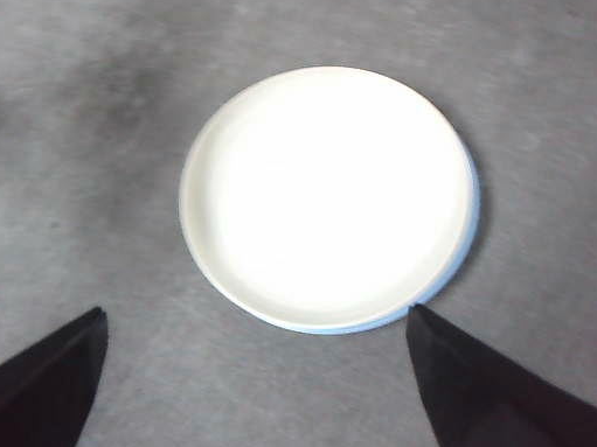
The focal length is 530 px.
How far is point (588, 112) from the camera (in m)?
0.384
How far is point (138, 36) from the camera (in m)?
0.529
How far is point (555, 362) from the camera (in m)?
0.320
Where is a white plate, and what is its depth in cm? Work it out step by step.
Pixel: (330, 187)
Edges: (180, 200), (477, 200)
Apparent span = 477 - 180 = 297 px
Real span ~ 21.7 cm
Depth = focal length * real span / apparent span = 530 * 21.7 / 297 = 38.7 cm
